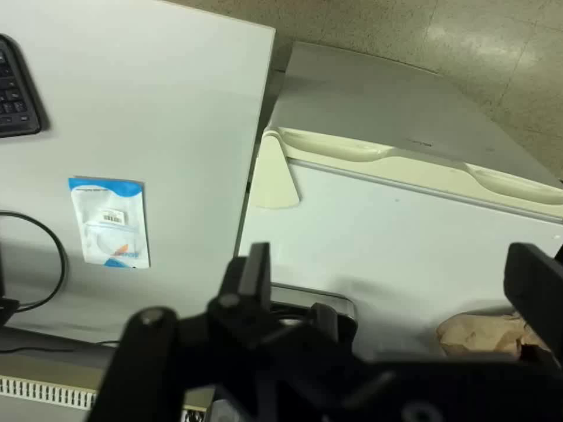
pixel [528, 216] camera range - 57.4 centimetres.
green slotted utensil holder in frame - No.
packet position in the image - [110, 223]
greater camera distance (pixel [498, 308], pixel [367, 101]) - Pixel [367, 101].
